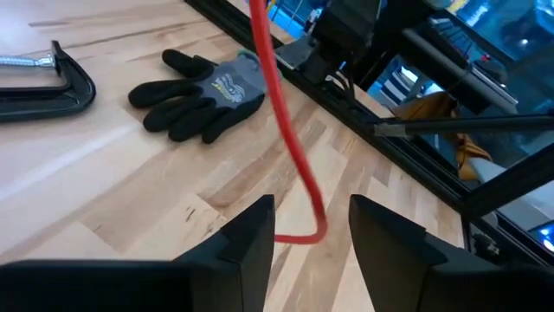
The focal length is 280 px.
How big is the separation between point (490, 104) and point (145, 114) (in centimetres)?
79.8

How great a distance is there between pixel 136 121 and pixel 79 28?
0.16m

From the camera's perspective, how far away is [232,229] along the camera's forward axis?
0.248 ft

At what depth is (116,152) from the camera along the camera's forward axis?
0.26 meters

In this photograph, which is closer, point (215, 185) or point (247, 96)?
point (215, 185)

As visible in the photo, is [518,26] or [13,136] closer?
[13,136]

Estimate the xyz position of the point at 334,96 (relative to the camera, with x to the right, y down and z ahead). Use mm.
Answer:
(98, -111, 500)

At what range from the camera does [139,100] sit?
0.30 meters

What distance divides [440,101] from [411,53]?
1.809 ft

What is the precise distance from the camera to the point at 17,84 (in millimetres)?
256

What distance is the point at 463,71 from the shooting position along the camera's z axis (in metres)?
0.71

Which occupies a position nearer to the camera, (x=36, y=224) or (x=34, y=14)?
(x=36, y=224)

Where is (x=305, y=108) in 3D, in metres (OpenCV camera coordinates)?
(0.044, -0.084, 0.470)

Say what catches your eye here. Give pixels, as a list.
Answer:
- red wire (286, 130)

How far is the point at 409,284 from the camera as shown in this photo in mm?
63

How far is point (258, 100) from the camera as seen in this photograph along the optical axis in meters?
0.39

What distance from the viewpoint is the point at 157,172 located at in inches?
10.52

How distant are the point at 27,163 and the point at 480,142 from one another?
1133 millimetres
